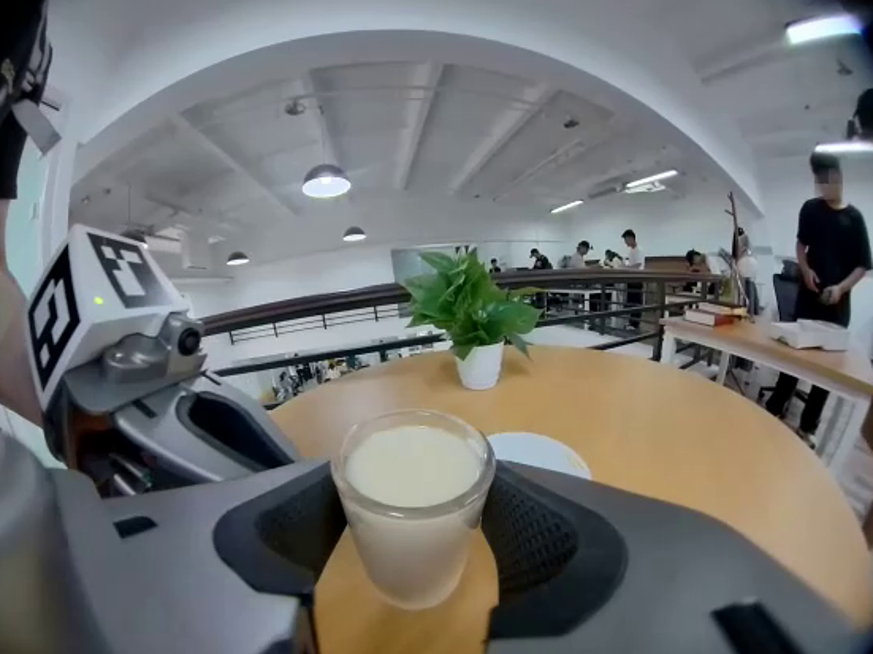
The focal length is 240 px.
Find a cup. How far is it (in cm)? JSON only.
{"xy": [414, 474], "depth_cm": 7.4}
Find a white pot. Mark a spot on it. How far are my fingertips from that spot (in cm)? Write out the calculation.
Where the fingertips would meet: at (407, 462), depth: about 10.7 cm
White pot: at (480, 369), depth: about 45.9 cm
Forward = object depth - fingertip depth = 45.9 - 10.7 = 35.2 cm
Right of the fingertips: about 12.2 cm
Down from the fingertips: about -1.5 cm
Distance = sqrt(forward^2 + right^2 + down^2) = sqrt(35.2^2 + 12.2^2 + (-1.5)^2) = 37.3 cm
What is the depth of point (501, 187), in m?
4.842
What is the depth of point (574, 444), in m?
0.279
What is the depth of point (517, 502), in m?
0.063
